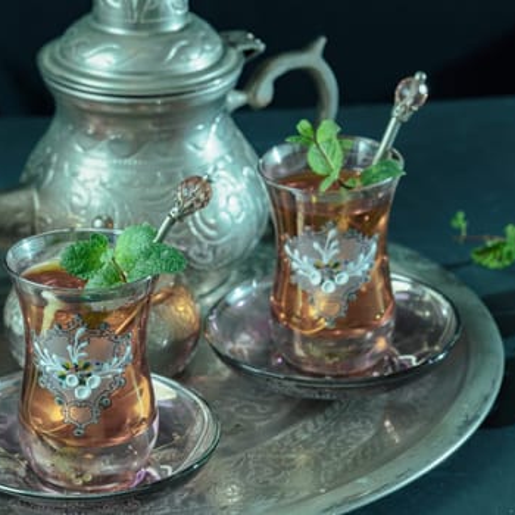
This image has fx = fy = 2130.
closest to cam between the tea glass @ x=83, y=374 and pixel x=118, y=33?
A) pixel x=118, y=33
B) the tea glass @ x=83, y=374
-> B) the tea glass @ x=83, y=374
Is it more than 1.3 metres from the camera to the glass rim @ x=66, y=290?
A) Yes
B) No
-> B) No
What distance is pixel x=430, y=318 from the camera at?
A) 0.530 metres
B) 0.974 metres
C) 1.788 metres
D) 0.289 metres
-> B) 0.974 metres
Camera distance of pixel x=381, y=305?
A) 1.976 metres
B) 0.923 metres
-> B) 0.923 metres
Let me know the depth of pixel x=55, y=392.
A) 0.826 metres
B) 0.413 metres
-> A) 0.826 metres
